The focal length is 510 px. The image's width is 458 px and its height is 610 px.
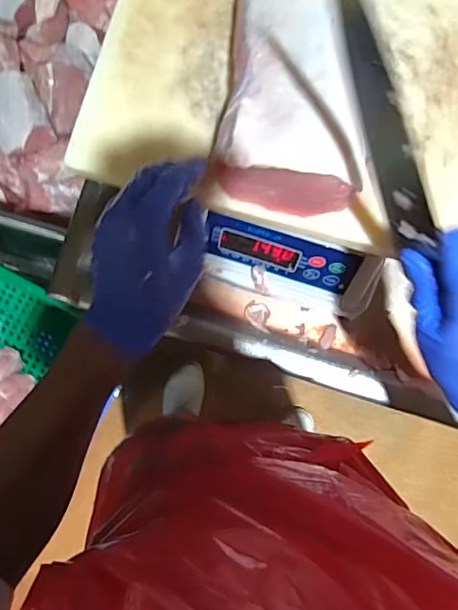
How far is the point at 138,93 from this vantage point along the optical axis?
471 millimetres

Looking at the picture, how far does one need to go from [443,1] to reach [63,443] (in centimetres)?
51.5

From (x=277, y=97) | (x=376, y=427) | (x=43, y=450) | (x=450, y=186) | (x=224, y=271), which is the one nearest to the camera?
(x=43, y=450)

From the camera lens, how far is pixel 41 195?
1.03 metres

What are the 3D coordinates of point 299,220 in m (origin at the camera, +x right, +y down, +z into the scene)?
(0.062, -0.074, 0.452)

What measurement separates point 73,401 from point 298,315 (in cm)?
32.1

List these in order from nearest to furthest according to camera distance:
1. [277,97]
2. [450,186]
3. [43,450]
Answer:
[43,450] → [277,97] → [450,186]

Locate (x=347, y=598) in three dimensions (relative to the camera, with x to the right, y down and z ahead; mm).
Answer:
(50, 124, 211)

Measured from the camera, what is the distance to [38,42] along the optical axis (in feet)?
3.39

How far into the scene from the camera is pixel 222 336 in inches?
23.38

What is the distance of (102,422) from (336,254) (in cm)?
104.6

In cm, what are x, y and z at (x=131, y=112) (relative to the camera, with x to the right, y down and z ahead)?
(-9.0, -17.5, 46.9)

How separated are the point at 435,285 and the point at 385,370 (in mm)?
260

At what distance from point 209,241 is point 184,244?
173 mm

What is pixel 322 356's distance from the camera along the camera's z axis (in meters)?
0.61

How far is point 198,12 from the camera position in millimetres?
494

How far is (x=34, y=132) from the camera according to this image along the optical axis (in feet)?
3.17

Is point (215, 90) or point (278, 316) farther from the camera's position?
point (278, 316)

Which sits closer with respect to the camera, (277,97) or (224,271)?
(277,97)

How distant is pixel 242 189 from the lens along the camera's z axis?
1.448ft

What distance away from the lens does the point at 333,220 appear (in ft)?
1.48

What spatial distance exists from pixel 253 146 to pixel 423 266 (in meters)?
0.16

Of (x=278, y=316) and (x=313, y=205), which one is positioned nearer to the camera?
(x=313, y=205)
